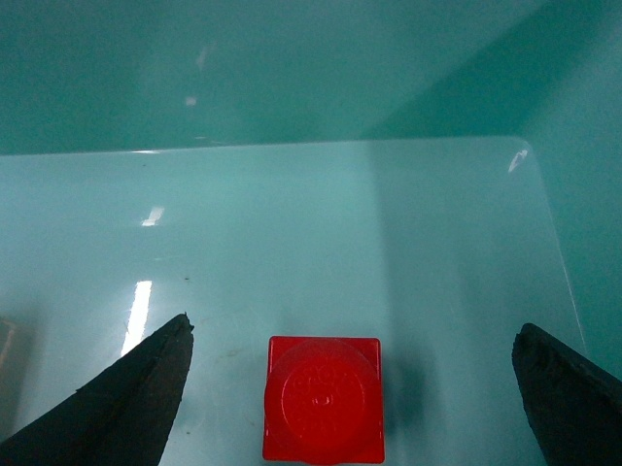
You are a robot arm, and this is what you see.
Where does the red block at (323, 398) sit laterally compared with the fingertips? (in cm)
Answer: Seen from the wrist camera, the red block at (323, 398) is offset from the fingertips by 0.7 centimetres left.
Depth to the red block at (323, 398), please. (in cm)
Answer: The distance from the camera to the red block at (323, 398) is 10.8 centimetres.
